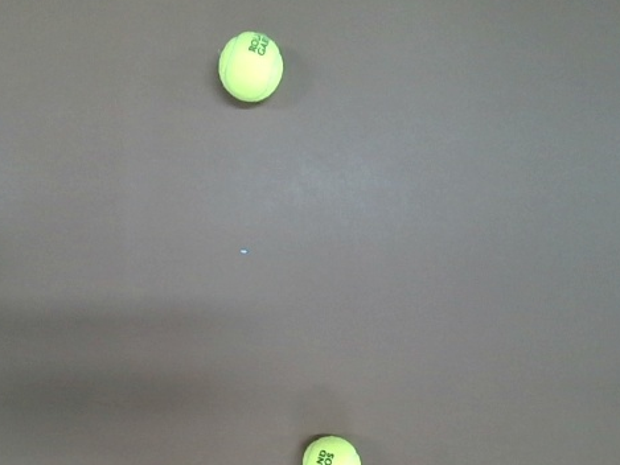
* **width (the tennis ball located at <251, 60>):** 3 inches
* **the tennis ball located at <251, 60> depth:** 20 inches
